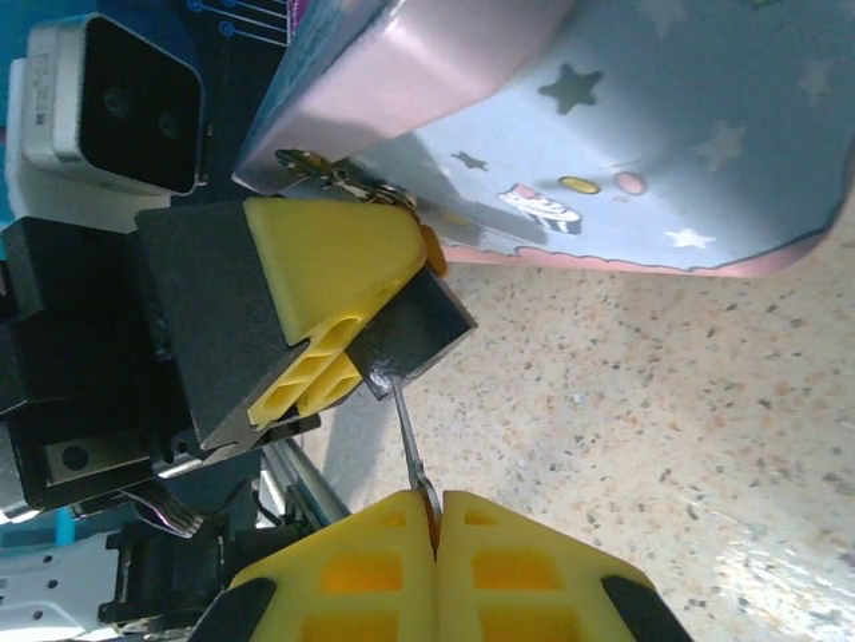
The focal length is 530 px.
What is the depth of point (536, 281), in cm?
20.5
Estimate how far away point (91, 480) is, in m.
0.125
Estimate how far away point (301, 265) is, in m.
0.112
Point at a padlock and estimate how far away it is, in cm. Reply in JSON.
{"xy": [414, 337], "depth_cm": 12.5}
